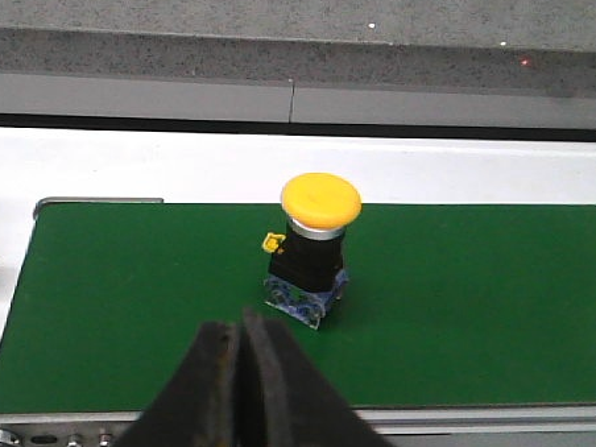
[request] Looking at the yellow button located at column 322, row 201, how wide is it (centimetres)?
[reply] 3.7 centimetres
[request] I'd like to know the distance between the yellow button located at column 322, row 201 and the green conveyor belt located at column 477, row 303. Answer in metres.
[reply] 0.119 metres
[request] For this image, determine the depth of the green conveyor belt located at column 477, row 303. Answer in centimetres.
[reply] 35.5 centimetres
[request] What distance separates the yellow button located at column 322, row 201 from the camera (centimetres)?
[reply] 30.2 centimetres
